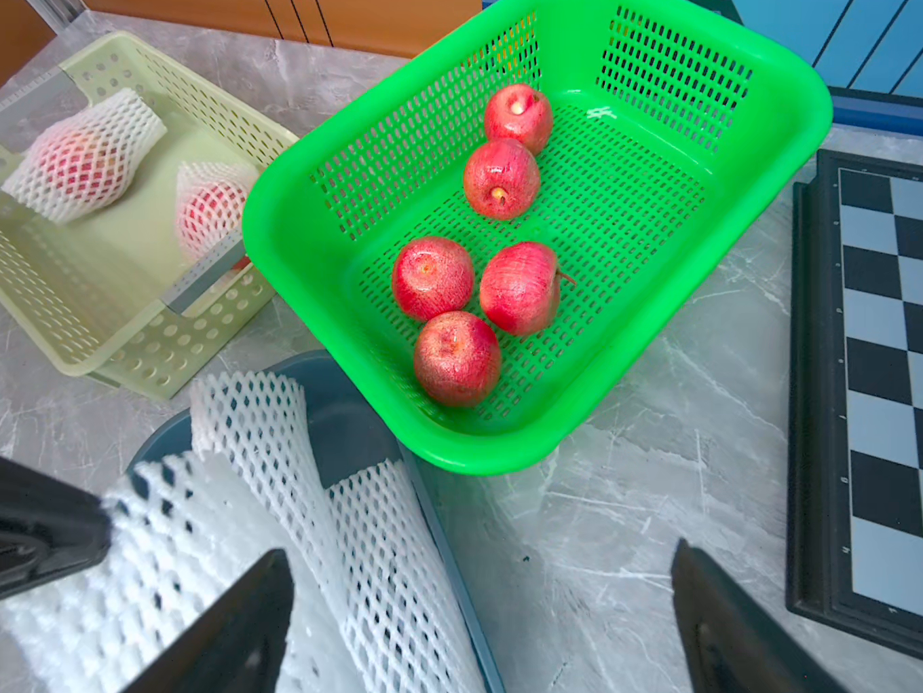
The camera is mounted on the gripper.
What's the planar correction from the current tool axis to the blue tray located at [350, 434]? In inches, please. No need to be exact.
Aligning the claw with the blue tray located at [350, 434] in the tool frame takes 4 inches left and 5 inches down.
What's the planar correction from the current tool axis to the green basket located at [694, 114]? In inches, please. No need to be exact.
The gripper should go 7 inches right and 2 inches up.
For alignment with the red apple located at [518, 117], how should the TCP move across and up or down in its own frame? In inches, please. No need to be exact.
In the end effector's frame, pointing the fingers straight at the red apple located at [518, 117] calls for a shift of 1 inch right and 2 inches up.
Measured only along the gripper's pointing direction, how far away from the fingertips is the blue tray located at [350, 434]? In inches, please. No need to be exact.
8 inches.
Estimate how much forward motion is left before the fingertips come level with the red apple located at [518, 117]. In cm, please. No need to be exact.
35 centimeters.
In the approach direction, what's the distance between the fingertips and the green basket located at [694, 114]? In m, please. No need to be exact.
0.37 meters.
